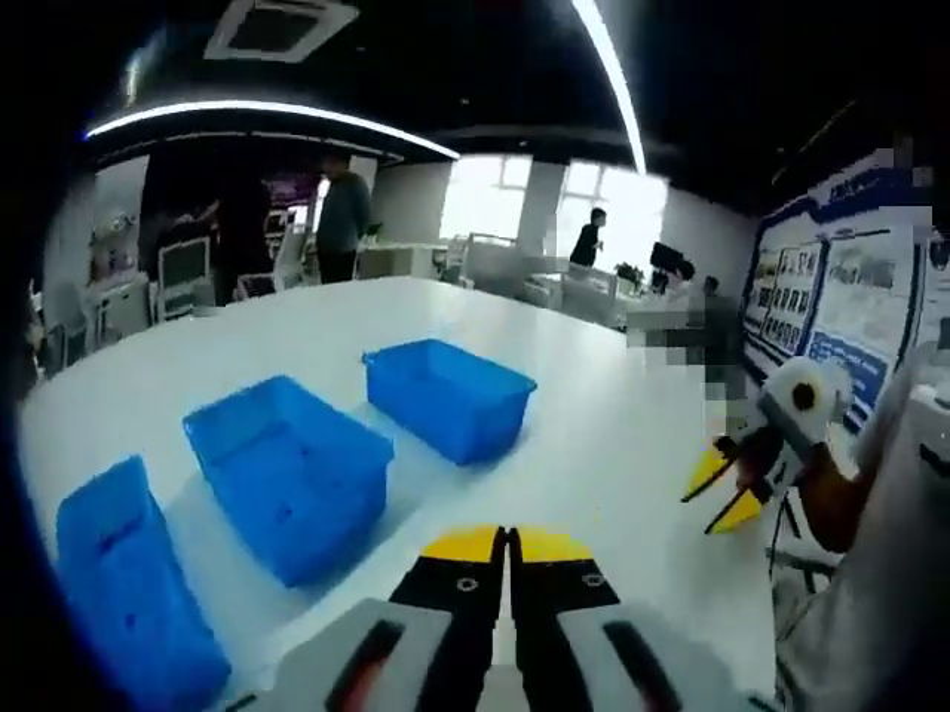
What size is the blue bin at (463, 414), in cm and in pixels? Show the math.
Physical size ≈ 17.8 cm
Edge pixels: (367, 368), (519, 431)
Apparent size = √((519 - 367)² + (431 - 368)²) = 165 px
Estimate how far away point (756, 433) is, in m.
0.189
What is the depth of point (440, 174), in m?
4.271
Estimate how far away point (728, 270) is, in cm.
334.0
